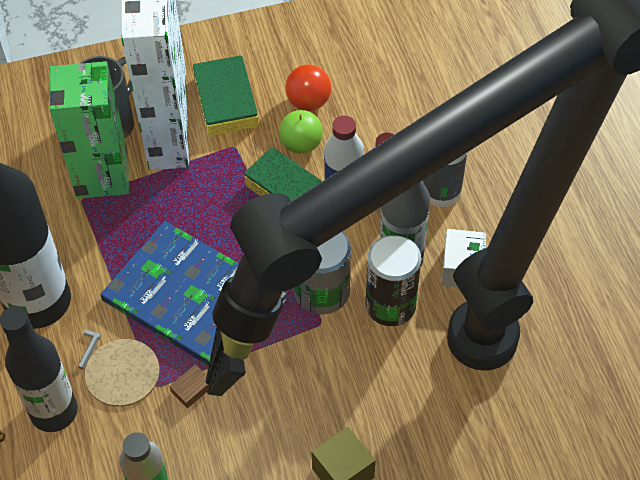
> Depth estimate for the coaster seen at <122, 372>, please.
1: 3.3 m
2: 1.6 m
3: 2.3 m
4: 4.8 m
2
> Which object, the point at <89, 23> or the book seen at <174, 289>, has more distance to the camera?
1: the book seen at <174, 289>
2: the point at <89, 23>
2
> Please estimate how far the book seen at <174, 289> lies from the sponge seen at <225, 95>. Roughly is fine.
0.3 m.
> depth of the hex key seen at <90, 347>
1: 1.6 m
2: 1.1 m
1
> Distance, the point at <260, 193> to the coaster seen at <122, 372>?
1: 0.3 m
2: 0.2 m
1
